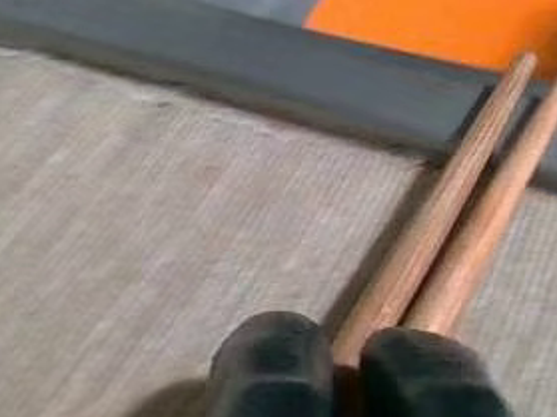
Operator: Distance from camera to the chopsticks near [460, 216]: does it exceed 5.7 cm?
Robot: Yes.
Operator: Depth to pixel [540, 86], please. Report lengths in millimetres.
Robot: ~158 mm.
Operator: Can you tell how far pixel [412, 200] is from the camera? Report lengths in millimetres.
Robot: ~141 mm.
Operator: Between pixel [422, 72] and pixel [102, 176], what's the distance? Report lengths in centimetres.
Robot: ~6.8 cm.
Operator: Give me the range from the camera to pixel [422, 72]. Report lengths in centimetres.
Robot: ~16.7 cm.
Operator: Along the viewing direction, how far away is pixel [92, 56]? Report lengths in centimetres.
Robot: ~17.5 cm.
